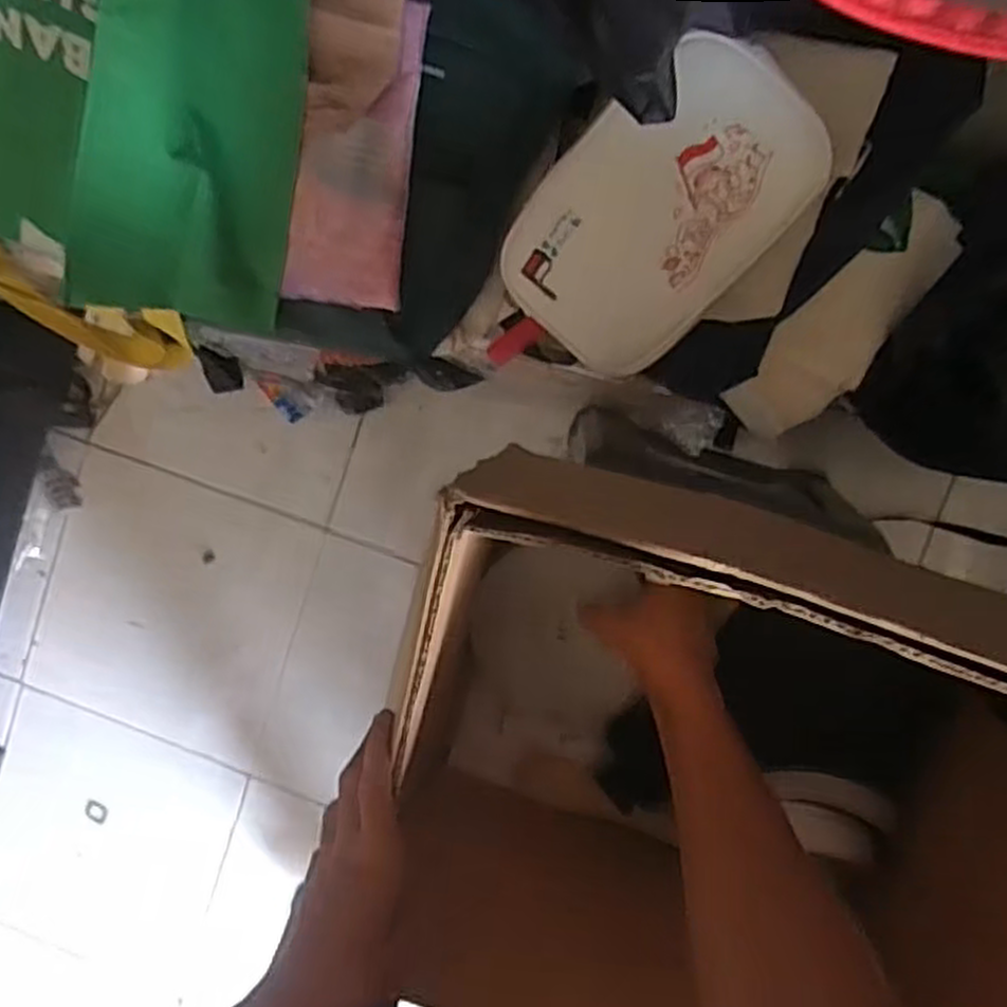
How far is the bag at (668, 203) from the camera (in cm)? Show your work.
Opposite edges: (784, 73), (540, 328)
Real span ≈ 26.4 cm
Span in the image = √((784 - 540)² + (328 - 73)²) = 353 px
Focal length ≈ 830 px
Depth = focal length · real span / span in the image = 830 · 26.4 / 353 = 62.1 cm
